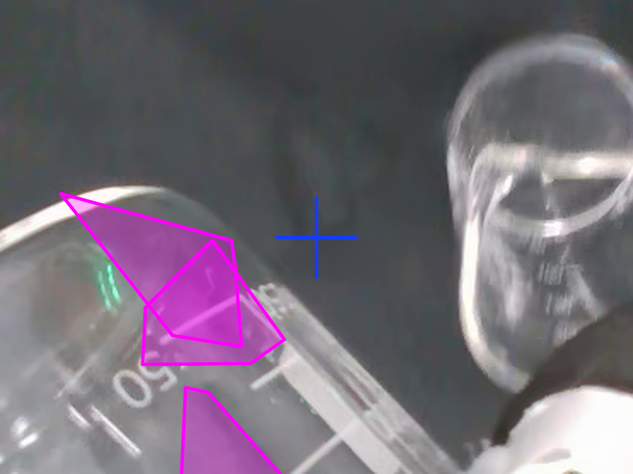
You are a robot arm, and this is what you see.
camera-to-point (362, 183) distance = 35.1 centimetres.
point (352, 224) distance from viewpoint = 35.9 centimetres.
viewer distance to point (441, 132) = 34.1 centimetres.
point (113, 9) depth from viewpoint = 32.8 centimetres.
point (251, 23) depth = 32.7 centimetres.
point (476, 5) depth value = 31.9 centimetres.
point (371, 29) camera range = 32.6 centimetres.
